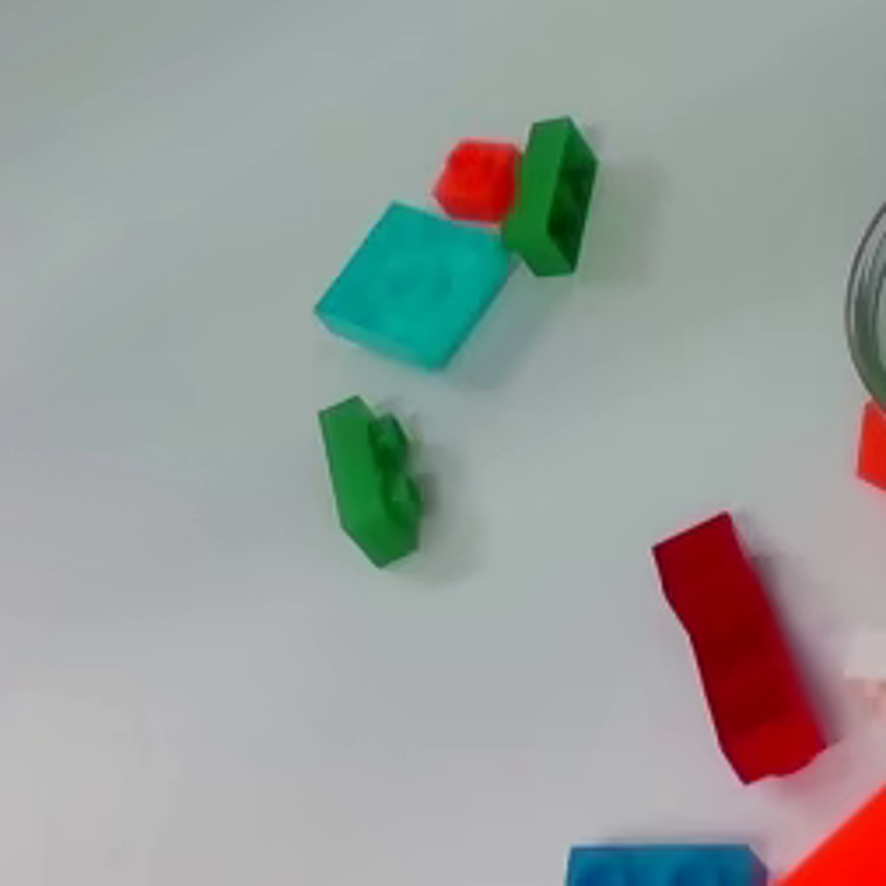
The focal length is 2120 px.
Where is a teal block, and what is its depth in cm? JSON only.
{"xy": [418, 285], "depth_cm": 44.2}
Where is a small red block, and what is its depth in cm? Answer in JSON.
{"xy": [474, 190], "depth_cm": 45.1}
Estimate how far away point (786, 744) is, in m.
0.34
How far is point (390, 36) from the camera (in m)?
0.52
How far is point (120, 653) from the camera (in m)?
0.43
